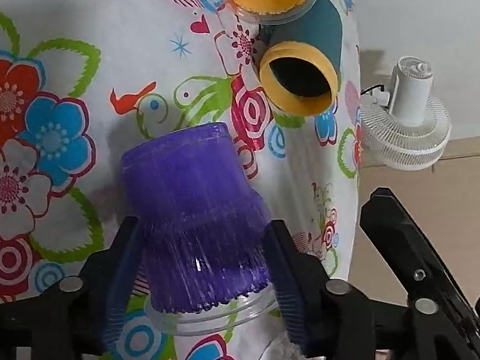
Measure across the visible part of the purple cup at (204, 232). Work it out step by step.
Real size ≈ 7.2 cm
Edges: (180, 130), (221, 303)
Size in pixels = sqrt((221 - 180)^2 + (303 - 130)^2) = 178 px
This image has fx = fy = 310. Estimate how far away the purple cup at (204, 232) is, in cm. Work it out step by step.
Distance = focal length * real size / size in pixels = 310 * 7.2 / 178 = 12.5 cm
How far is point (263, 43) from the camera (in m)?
0.253
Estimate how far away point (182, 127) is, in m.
0.184
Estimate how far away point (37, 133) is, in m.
0.128
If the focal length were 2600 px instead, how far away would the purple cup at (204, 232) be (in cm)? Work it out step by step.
Distance = focal length * real size / size in pixels = 2600 * 7.2 / 178 = 105.2 cm
